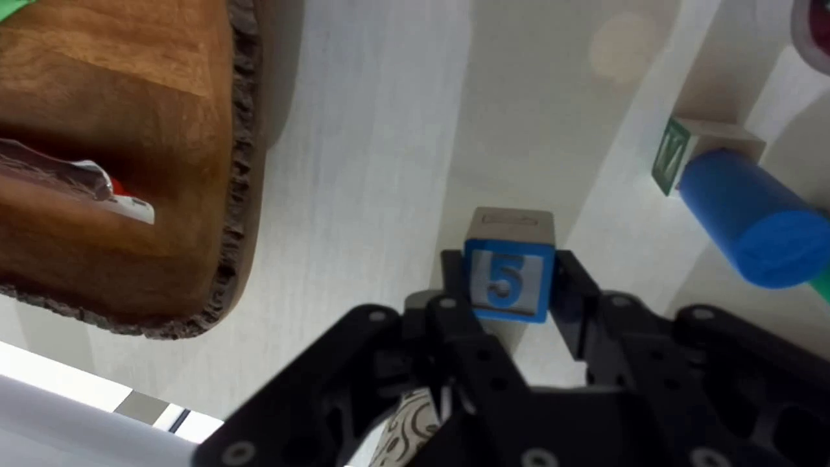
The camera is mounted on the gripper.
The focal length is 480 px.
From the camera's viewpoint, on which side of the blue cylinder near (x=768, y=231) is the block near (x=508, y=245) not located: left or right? Right.
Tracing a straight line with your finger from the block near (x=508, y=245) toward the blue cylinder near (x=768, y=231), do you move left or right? Right.
